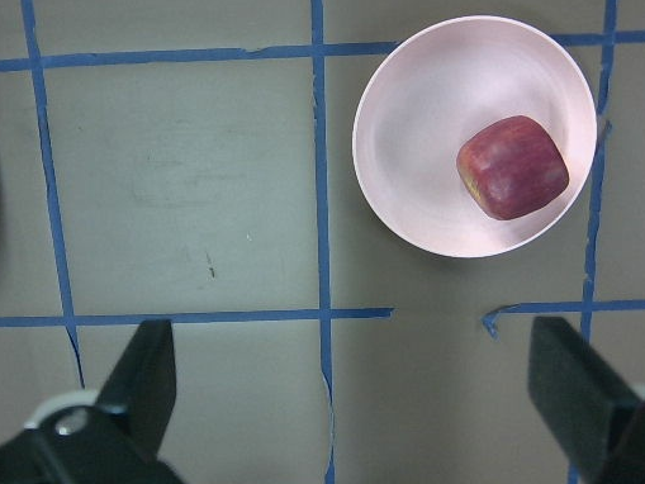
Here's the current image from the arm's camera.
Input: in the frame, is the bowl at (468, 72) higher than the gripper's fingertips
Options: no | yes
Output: yes
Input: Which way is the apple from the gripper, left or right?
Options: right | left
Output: right
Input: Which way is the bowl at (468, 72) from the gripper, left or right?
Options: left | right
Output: right
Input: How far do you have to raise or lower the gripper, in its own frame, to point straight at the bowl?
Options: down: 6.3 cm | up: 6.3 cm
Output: up: 6.3 cm
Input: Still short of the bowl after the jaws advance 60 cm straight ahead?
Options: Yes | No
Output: No
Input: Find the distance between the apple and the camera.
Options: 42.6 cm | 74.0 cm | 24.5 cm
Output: 42.6 cm
